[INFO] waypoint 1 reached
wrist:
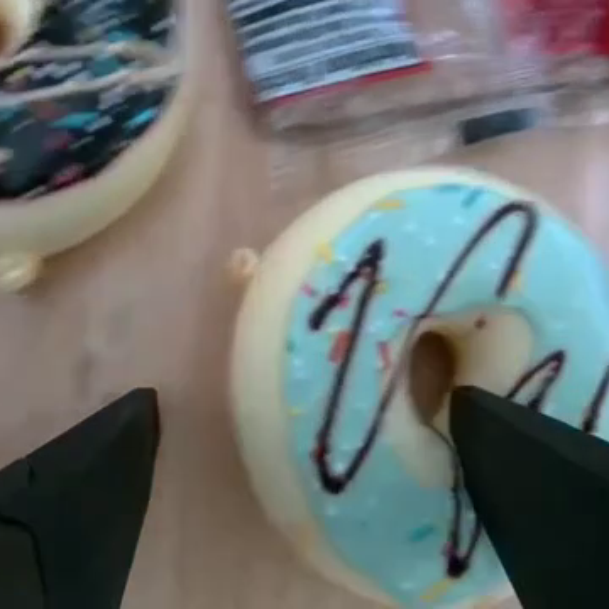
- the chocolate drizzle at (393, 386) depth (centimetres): 9.2
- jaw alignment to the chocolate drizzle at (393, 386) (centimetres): right: 1.4 / up: 1.2
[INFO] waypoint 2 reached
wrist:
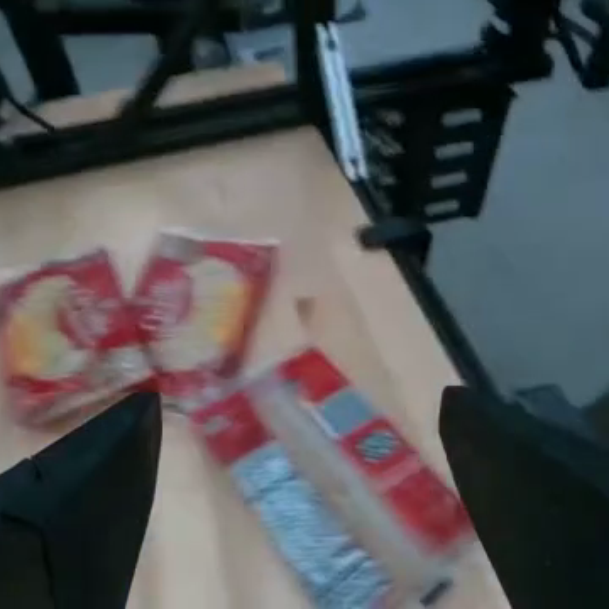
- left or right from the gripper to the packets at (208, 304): left
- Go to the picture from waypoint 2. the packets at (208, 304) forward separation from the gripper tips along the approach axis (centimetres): 31.0
